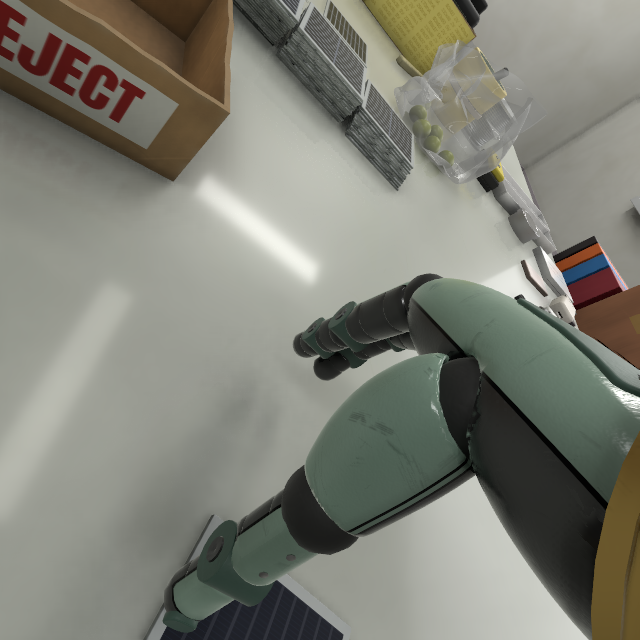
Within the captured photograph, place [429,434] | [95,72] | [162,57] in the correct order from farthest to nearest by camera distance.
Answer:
[162,57] > [95,72] > [429,434]

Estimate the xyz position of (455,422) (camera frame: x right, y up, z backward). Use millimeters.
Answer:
(23, -18, -74)

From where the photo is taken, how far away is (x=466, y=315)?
0.088 m

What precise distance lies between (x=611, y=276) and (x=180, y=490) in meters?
1.105

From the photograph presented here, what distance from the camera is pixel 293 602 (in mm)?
165

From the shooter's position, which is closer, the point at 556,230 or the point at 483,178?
the point at 483,178

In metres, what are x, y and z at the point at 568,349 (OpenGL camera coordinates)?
(0.040, -0.005, -0.069)

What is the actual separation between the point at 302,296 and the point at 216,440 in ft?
0.353

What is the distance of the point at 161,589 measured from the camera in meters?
0.137

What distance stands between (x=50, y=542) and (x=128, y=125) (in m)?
0.164

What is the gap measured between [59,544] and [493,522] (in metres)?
0.276

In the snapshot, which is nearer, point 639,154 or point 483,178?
point 483,178

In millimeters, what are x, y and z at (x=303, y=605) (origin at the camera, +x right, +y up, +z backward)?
(-6, -111, -168)

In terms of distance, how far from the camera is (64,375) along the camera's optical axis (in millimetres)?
144

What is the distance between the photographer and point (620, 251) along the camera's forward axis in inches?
96.91

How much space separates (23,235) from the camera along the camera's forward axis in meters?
0.154

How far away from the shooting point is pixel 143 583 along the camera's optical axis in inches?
5.30

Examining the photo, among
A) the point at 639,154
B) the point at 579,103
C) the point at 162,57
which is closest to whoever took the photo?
the point at 162,57

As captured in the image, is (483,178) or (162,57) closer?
(162,57)

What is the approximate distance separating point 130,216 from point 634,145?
3534 mm

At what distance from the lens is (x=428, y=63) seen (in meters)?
0.765

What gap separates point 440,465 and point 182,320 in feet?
0.461

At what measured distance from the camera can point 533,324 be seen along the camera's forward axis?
0.078 meters
